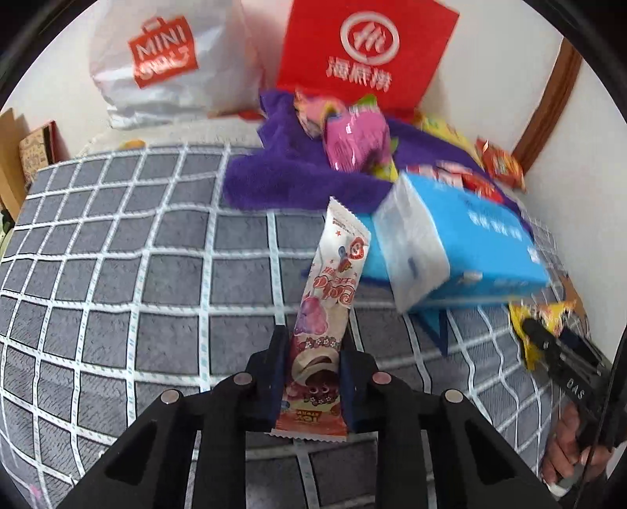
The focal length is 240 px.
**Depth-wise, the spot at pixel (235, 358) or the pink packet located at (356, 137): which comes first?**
The nearer one is the spot at pixel (235, 358).

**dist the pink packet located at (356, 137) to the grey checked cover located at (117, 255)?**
About 204 millimetres, straight-line.

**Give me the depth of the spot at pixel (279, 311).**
About 134 millimetres from the camera.

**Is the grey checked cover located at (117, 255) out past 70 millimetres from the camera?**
Yes.

